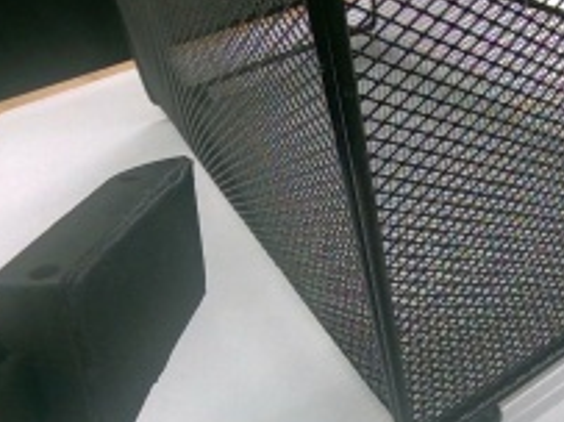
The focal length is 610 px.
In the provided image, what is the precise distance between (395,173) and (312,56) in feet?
0.093

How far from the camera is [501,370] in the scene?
0.571 feet

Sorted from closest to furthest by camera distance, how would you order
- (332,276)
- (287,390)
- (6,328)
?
(6,328)
(332,276)
(287,390)

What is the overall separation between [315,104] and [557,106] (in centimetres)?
5.7

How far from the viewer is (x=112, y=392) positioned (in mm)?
85

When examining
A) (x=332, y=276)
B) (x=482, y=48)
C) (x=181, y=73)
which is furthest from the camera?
(x=181, y=73)

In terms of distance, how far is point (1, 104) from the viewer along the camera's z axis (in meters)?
0.505

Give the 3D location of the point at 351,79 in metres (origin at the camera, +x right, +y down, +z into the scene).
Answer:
(0.012, -0.023, 0.104)

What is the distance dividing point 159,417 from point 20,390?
0.498 ft

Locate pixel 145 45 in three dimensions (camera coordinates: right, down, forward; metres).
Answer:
(-0.065, -0.081, 0.311)

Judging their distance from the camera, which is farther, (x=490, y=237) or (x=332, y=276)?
(x=332, y=276)

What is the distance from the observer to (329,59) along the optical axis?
10.2 cm

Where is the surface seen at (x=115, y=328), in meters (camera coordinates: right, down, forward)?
(-0.021, 0.016, 0.085)

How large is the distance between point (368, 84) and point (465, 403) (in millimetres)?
109

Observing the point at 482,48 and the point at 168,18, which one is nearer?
the point at 482,48

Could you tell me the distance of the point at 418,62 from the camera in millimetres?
112

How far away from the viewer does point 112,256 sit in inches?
3.33

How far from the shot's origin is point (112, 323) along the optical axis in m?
0.085

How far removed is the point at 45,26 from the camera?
1811mm

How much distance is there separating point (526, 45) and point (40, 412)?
0.106 m

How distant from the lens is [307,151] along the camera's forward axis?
142 millimetres

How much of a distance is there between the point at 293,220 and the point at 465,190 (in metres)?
0.066

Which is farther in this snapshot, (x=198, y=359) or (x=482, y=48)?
(x=198, y=359)
